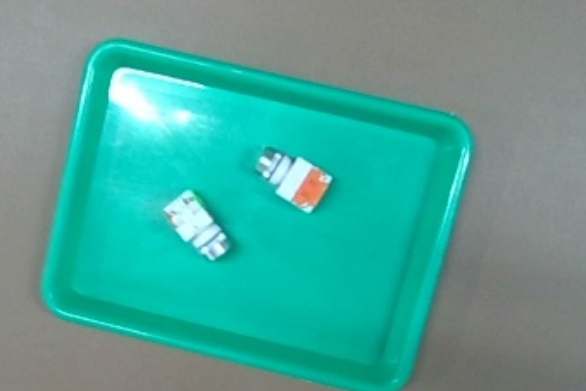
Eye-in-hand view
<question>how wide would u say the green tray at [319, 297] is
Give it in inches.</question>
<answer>13.2 in</answer>
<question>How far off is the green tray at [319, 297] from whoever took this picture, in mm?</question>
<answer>610 mm</answer>
